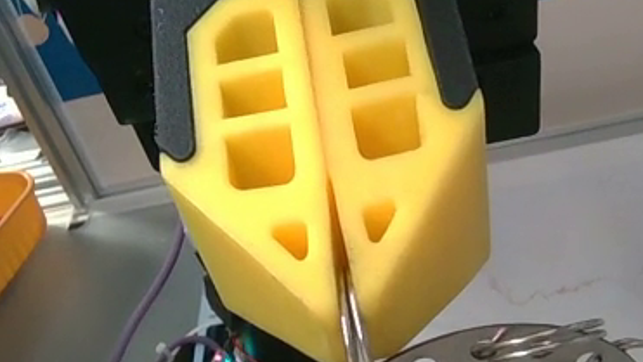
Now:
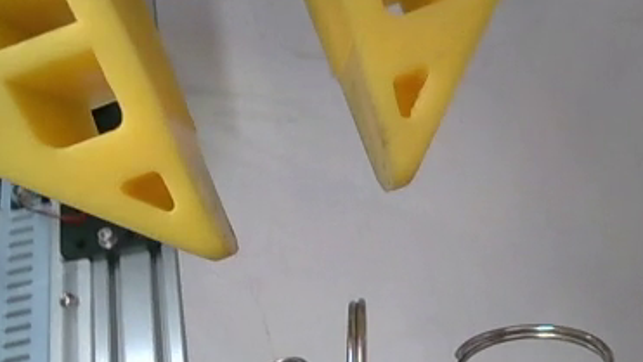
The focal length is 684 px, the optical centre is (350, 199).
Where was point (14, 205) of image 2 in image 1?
out of view
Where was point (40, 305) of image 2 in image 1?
out of view
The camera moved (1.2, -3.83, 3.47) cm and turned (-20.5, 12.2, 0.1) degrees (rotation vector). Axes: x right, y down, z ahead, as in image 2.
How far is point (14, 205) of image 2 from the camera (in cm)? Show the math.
In image 1: out of view, so can't triangulate
Depth by eye ≈ 50.5 cm
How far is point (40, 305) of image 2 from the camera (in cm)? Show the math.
In image 1: out of view, so can't triangulate
Depth by eye ≈ 46.3 cm
